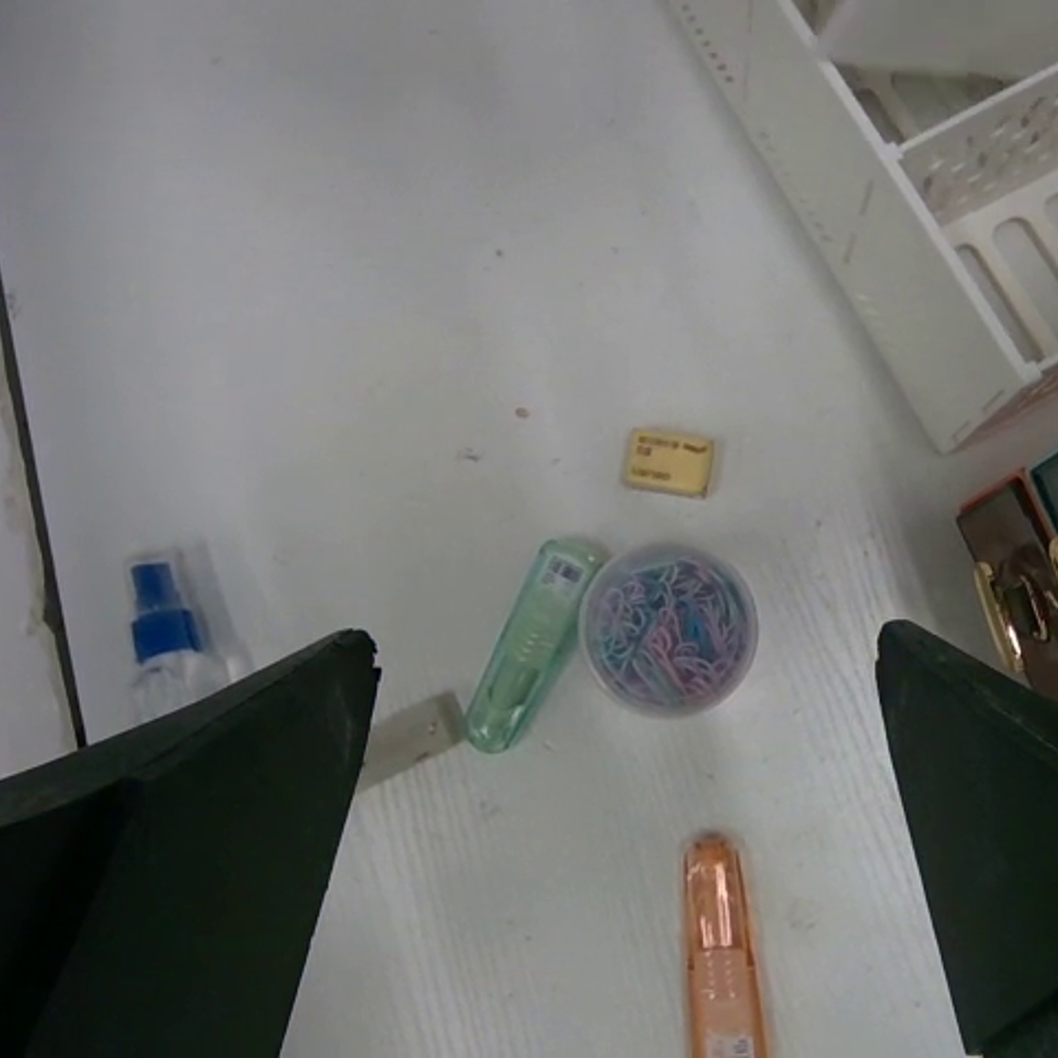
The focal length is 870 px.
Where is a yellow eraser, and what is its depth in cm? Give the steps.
Pixel: (666, 461)
Opposite edges: (626, 456), (711, 468)
Size in pixels = √((711 - 626)² + (468 - 456)²) = 86 px
Physical size ≈ 3.3 cm
Depth = focal length × physical size / size in pixels = 870 × 3.3 / 86 = 33.4 cm
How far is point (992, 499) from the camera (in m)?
0.29
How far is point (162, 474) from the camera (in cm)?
36.1
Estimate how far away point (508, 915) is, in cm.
32.7
